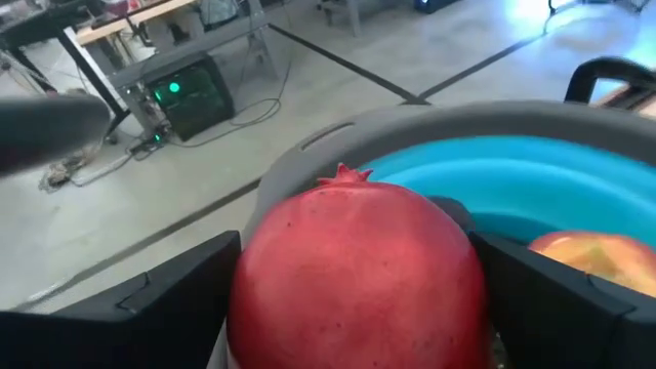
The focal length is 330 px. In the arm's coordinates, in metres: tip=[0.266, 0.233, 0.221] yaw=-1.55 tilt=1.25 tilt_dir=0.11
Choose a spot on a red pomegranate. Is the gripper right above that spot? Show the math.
Red pomegranate: pixel (353, 272)
Where the gripper would land: (361, 245)
Offset right in the image ~ 0.001 m
Offset up in the image ~ -0.026 m
Image right, in the arm's axes = (cos(yaw), sin(yaw)) = (cos(-1.55), sin(-1.55)) = (0.021, -1.000)
Image up, in the arm's axes = (-sin(yaw), cos(yaw)) = (1.000, 0.021)
Move = offset right * image right + offset up * image up = 0.001 * (0.021, -1.000) + (-0.026) * (1.000, 0.021) = (-0.026, -0.002) m
Goal = tip + move = (0.266, 0.233) + (-0.026, -0.002) = (0.240, 0.231) m
Length of the move = sqrt((-0.026)**2 + (-0.002)**2) = 0.026 m
Lined up (within 0.02 m)? 0.026 >= 0.02, so no
